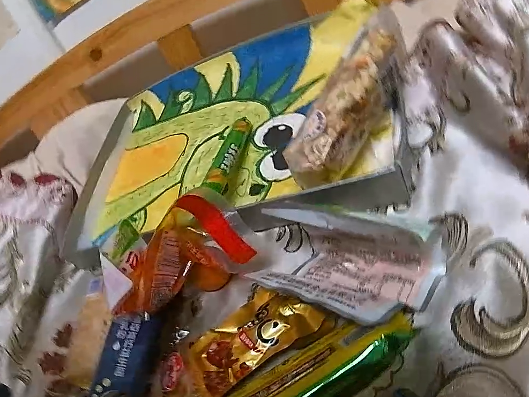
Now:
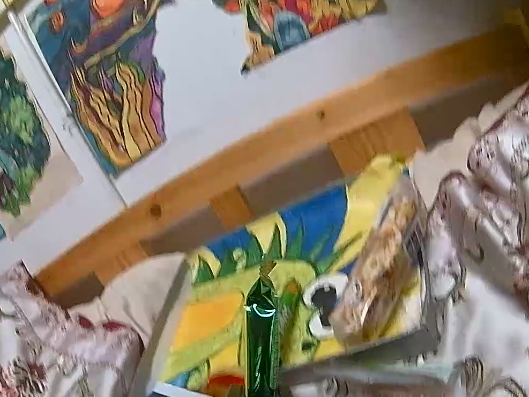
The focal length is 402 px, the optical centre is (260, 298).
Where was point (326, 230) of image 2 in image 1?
[284, 71]
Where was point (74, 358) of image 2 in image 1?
[4, 218]
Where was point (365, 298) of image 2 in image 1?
[329, 131]
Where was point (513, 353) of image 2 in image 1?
[505, 215]
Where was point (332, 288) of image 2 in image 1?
[287, 127]
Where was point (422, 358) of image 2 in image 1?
[392, 209]
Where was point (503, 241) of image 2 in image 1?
[497, 90]
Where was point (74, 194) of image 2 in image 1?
[10, 47]
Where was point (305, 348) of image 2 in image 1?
[254, 191]
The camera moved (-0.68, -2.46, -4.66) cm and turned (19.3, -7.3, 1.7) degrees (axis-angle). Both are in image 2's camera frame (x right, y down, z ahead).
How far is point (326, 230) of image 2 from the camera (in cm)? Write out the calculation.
Match in image 1: (284, 71)
Lens distortion: too large to triangulate
Depth by eye ≈ 47.9 cm
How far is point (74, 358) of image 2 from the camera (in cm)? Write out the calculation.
Match in image 1: (4, 218)
Lens distortion: too large to triangulate
Depth by eye ≈ 54.6 cm
